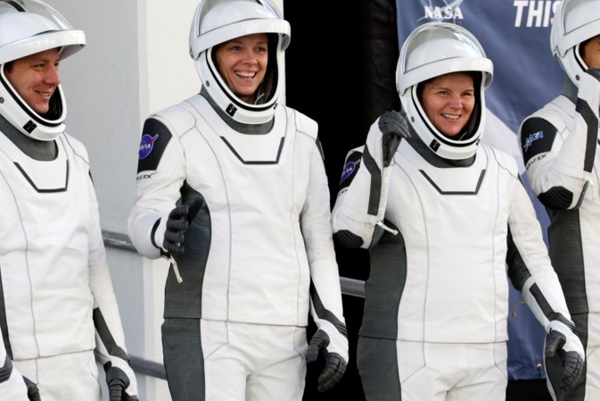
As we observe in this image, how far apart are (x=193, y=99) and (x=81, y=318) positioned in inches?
34.9

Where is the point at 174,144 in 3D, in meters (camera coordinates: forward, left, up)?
(8.37, 0.36, 0.16)

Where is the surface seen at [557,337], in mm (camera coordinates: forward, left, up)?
(8723, -777, -411)

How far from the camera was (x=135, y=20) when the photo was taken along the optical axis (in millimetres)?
10619

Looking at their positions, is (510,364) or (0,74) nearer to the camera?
(0,74)

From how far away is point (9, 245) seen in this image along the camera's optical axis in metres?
7.88

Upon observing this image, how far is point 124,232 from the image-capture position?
10751 millimetres

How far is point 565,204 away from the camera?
357 inches

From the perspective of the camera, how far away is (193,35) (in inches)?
338

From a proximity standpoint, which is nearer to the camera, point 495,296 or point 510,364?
point 495,296

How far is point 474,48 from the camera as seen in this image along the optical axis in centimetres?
894

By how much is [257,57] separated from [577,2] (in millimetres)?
1521

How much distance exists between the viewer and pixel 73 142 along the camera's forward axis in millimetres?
8460

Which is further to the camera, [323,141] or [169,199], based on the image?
[323,141]

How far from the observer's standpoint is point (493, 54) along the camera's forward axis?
40.8ft

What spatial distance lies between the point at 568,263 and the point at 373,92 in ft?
9.19

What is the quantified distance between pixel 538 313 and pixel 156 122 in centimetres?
138

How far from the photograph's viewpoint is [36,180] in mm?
8027

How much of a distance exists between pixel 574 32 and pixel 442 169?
93 centimetres

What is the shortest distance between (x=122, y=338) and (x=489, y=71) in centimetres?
143

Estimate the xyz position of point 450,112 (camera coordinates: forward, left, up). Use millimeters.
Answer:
(8792, -458, 266)
